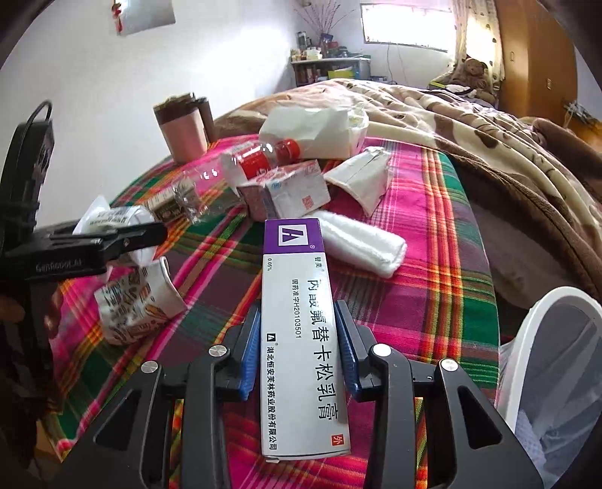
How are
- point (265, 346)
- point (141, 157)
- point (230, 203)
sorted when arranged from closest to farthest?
point (265, 346)
point (230, 203)
point (141, 157)

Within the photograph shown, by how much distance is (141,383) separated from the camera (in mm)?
54

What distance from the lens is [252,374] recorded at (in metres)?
0.077

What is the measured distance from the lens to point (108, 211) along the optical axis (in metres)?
0.150

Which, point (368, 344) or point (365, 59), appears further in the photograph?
point (365, 59)

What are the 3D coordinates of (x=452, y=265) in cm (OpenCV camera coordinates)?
(12.5, 1.2, 15.5)

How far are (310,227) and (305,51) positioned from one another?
8.341 ft

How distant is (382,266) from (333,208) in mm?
100

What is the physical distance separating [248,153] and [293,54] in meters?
2.389

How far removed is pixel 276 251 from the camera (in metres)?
0.130

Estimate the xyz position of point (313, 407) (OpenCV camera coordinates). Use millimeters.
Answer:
(7, 61, 76)

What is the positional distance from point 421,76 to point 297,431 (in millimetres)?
2713

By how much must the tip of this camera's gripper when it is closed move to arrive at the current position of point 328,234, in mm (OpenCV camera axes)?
(23, -47, 34)

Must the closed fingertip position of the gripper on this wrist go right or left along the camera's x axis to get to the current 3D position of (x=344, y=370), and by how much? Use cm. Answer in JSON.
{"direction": "right", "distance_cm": 1.9}

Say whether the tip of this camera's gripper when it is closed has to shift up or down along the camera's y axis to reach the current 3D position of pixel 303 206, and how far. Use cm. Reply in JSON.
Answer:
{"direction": "up", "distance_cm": 7.0}

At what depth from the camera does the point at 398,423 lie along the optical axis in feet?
0.146

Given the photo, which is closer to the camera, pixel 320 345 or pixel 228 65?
pixel 320 345

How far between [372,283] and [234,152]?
18.4cm

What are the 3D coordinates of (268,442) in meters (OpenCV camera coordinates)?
(-0.010, 0.074, 0.066)

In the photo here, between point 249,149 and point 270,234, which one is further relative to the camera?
point 249,149

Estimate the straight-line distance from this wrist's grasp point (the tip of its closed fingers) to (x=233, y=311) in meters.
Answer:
0.055

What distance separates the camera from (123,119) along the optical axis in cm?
81.3

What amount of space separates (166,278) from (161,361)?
62mm

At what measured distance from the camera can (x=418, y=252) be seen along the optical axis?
169mm

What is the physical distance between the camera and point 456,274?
0.487 ft

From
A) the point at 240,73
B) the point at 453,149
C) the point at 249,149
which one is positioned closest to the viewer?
the point at 249,149

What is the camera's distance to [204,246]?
0.212 metres
